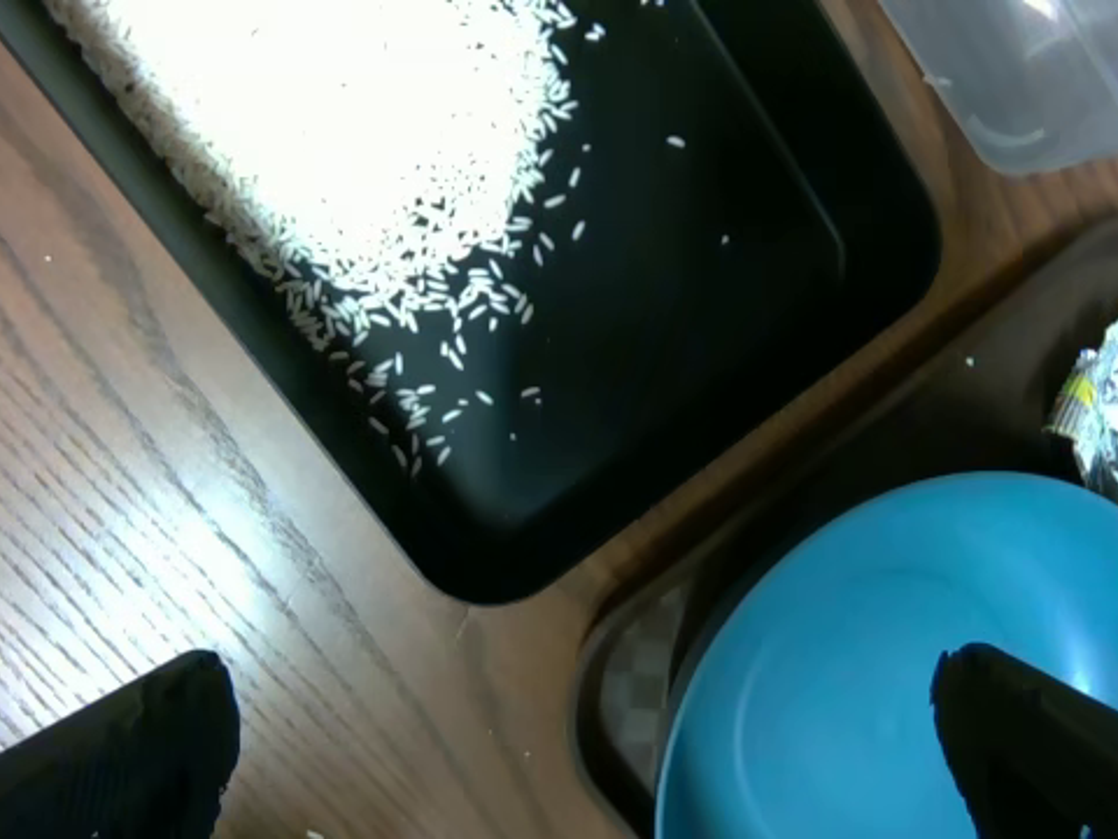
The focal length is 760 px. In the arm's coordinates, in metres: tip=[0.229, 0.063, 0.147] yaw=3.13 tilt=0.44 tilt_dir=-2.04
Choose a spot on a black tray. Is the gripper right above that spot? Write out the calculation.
Black tray: at (753, 257)
Spot straight below the gripper: (481, 492)
Error right in the picture: about 0.091 m
Error up in the picture: about 0.079 m
Picture right, in the arm's axes = (cos(yaw), sin(yaw)) = (cos(3.13), sin(3.13)) = (-1.000, 0.012)
Picture up, in the arm's axes = (-sin(yaw), cos(yaw)) = (-0.012, -1.000)
Move = error right * picture right + error up * picture up = 0.091 * (-1.000, 0.012) + 0.079 * (-0.012, -1.000) = (-0.092, -0.078) m
New position = tip + move = (0.229, 0.063) + (-0.092, -0.078) = (0.137, -0.015) m
Distance to move = sqrt((-0.092)^2 + (-0.078)^2) = 0.121 m
Lined up (within 0.02 m)? 0.121 >= 0.02, so no
